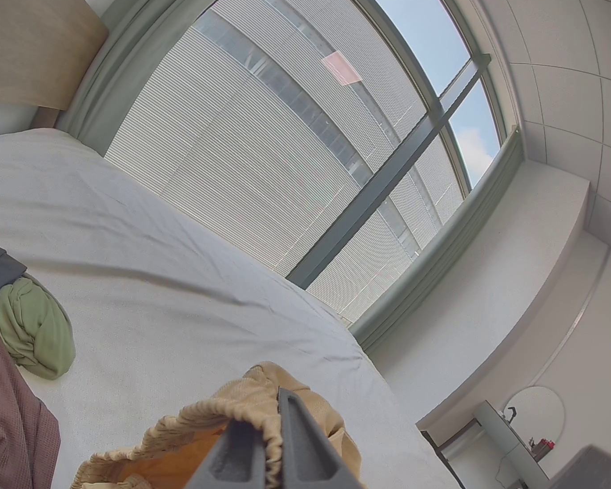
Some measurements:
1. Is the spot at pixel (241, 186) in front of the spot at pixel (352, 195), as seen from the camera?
yes
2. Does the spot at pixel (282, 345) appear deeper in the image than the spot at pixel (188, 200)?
no
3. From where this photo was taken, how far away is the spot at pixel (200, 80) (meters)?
0.915m
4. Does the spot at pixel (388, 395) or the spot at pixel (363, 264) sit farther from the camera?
the spot at pixel (363, 264)
